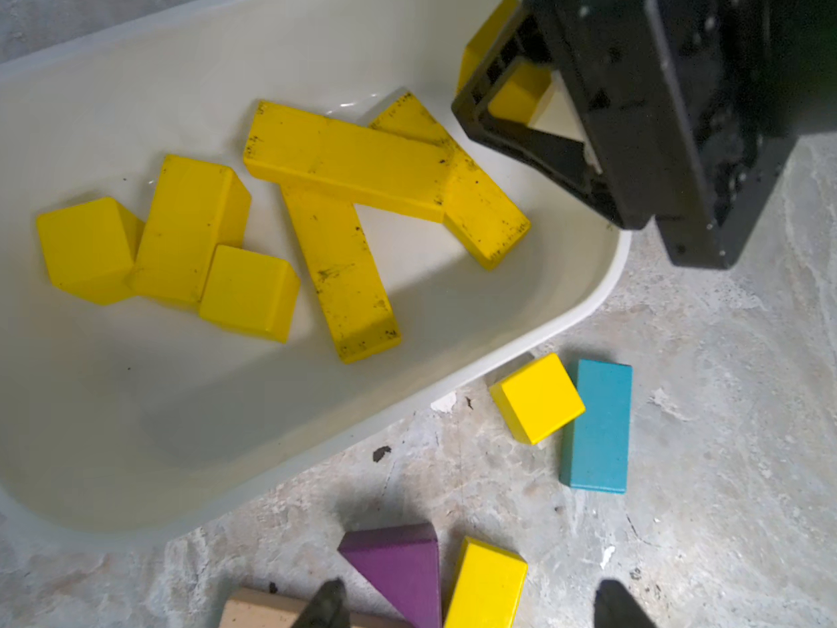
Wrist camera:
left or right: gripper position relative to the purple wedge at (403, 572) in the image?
right
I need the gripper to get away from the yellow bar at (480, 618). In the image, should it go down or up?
up
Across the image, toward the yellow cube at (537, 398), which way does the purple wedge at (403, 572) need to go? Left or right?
right
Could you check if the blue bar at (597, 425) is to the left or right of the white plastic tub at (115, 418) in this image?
right
